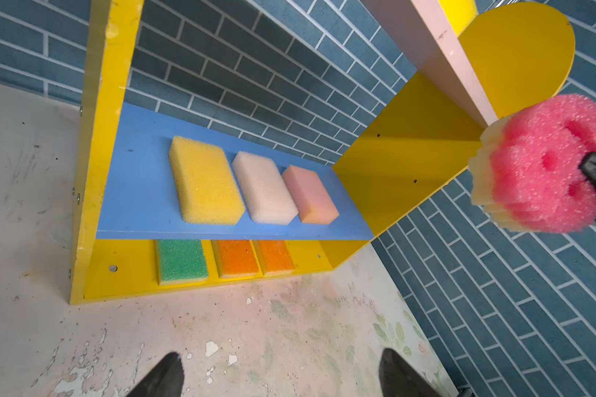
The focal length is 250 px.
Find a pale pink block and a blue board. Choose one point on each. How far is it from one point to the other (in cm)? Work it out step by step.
Pale pink block: pixel (308, 193), depth ≈ 41.5 cm
Blue board: pixel (142, 207), depth ≈ 25.8 cm
Gap across the image ≈ 19.4 cm
Depth gap = 41.5 - 25.8 = 15.7 cm
Straight-line distance = sqrt(gap across the image^2 + depth gap^2) = sqrt(19.4^2 + 15.7^2) = 25.0 cm
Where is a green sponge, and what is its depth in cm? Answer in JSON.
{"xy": [181, 254], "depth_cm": 37.9}
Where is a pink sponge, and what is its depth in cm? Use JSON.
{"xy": [535, 191], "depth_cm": 17.1}
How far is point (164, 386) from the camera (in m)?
0.077
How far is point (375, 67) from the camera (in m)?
0.685
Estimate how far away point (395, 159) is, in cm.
51.1
